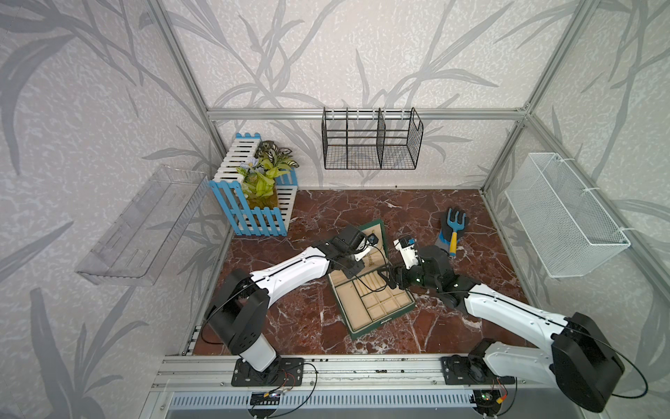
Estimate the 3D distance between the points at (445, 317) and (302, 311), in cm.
48.0
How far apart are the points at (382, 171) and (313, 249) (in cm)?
69.8
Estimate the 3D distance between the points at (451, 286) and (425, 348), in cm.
29.5
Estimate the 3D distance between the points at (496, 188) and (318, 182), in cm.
84.1
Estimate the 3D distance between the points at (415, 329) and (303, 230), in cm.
56.9
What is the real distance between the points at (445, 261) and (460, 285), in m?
0.07
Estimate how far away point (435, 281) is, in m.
0.64
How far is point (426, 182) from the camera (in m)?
1.26
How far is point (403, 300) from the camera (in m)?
0.85
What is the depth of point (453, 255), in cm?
99.7
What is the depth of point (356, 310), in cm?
82.6
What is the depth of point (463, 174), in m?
1.22
